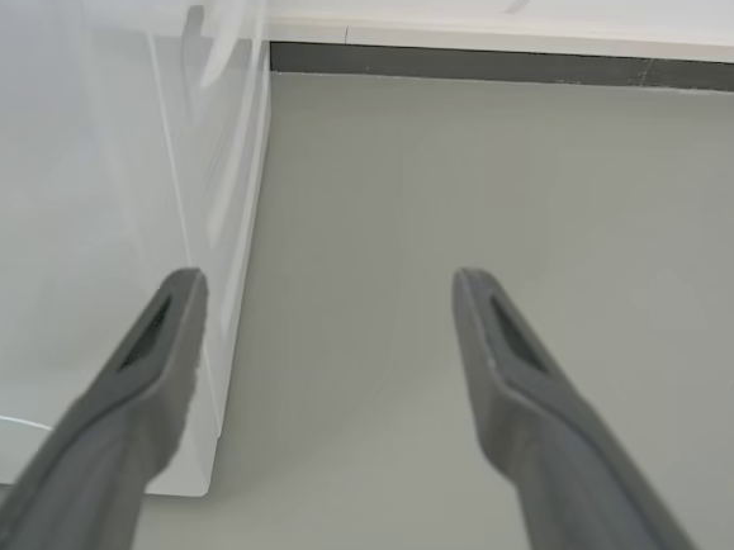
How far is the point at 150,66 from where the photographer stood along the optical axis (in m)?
0.237

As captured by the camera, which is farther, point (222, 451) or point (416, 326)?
point (416, 326)

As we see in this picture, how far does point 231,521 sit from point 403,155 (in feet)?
1.487

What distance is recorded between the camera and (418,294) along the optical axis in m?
0.603

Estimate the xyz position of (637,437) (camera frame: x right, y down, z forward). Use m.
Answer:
(0.215, 0.130, 0.521)

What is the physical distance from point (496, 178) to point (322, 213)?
206mm

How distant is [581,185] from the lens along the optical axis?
0.720 meters

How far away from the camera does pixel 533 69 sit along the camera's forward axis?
2.728ft

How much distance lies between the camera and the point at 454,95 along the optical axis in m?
0.822

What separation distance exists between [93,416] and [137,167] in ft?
0.540

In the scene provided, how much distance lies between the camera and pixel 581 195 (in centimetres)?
71.2

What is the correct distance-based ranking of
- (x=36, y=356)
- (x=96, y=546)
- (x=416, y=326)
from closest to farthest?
(x=96, y=546)
(x=36, y=356)
(x=416, y=326)

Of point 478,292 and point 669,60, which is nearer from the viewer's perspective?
point 478,292

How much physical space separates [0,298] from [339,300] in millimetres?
362

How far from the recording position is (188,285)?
0.335ft

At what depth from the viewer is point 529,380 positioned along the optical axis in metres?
0.090

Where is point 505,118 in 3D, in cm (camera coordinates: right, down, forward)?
(17.2, -19.8, 79.7)

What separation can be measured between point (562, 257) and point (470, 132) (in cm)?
21.3

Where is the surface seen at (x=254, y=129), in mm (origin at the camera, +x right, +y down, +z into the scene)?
(-114, -147, 619)

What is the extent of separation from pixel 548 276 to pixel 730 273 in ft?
0.612

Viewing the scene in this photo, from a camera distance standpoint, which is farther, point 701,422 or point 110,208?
point 701,422

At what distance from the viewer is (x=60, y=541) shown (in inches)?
2.52

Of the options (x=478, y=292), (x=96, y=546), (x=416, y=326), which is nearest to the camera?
(x=96, y=546)
